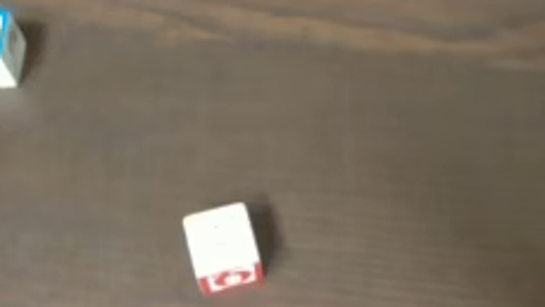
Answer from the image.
- How far back from the lens is the plain white block located at (220, 232)?
- 35.8cm
- How wide does the hand have to open to take the plain white block located at (220, 232)?
- 2.9cm
